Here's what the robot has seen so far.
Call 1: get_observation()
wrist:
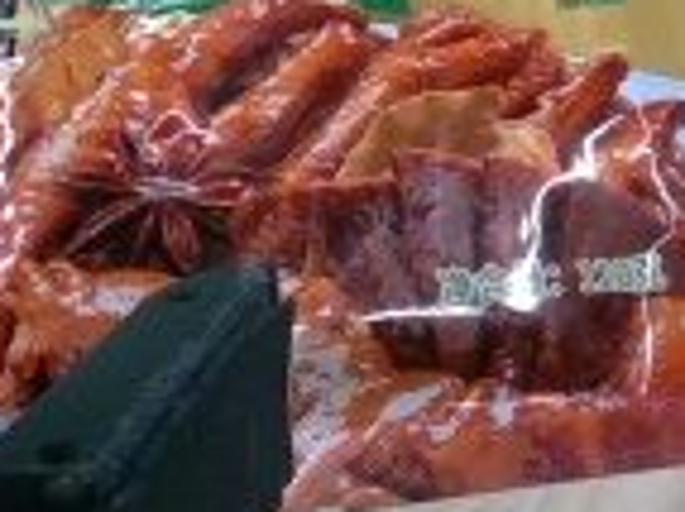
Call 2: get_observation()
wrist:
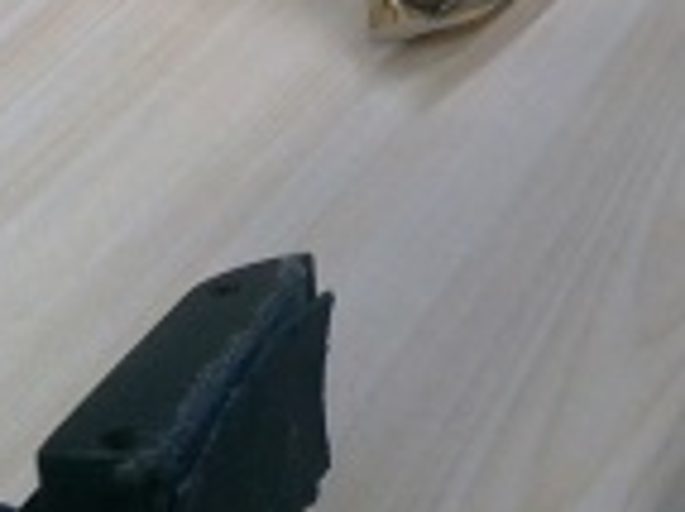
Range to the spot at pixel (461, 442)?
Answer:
Close to 17.9 centimeters.
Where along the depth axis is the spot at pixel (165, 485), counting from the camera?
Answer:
Roughly 7.0 centimeters.
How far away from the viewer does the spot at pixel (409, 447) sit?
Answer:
Approximately 18.0 centimeters.
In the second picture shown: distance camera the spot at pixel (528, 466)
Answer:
17.5 centimeters.
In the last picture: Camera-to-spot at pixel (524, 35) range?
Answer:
The spot at pixel (524, 35) sits about 23.4 centimeters away.
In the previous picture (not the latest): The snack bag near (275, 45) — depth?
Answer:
Approximately 20.1 centimeters.
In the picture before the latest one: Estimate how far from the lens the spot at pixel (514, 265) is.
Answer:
It's about 18.4 centimeters away.
